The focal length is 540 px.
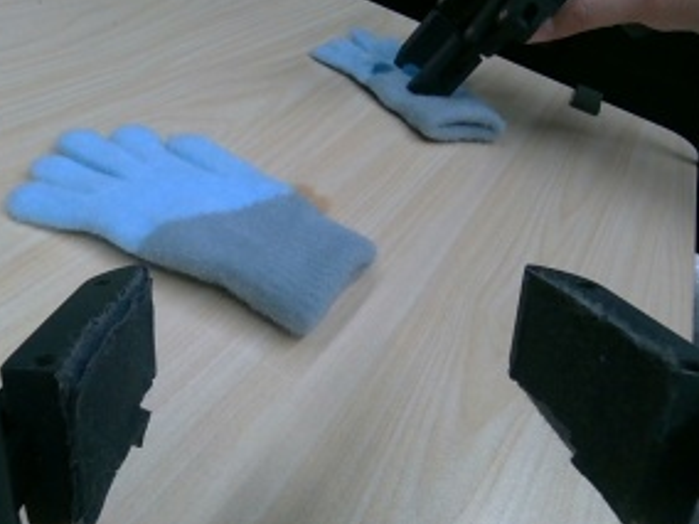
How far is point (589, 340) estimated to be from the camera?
85 millimetres

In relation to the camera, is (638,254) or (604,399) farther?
(638,254)

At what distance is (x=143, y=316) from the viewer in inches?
3.46

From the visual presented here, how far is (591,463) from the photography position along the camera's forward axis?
8.4 centimetres

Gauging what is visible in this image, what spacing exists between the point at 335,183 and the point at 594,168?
18.0cm

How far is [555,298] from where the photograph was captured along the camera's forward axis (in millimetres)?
92

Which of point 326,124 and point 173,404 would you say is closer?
point 173,404

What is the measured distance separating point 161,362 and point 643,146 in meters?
0.367

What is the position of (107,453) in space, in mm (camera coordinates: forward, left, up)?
(73, 35, -28)

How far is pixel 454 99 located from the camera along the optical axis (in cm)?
33.5

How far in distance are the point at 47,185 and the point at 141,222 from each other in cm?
4.4

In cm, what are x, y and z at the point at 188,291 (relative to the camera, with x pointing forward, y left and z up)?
(18.2, 5.7, -1.0)

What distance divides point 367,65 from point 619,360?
0.306 meters

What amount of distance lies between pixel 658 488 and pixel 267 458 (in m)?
0.099

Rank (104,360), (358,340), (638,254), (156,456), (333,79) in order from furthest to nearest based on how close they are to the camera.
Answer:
(333,79)
(638,254)
(358,340)
(156,456)
(104,360)

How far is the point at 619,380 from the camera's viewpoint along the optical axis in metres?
0.080

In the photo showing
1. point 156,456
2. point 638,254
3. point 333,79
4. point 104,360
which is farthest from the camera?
point 333,79

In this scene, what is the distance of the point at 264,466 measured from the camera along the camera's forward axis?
145 millimetres

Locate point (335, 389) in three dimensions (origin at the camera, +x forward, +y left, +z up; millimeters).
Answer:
(171, 5, -41)

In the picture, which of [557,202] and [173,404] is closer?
[173,404]

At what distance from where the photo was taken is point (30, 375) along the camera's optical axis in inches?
2.33

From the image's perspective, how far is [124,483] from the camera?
130mm

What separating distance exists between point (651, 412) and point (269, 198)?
16.2cm
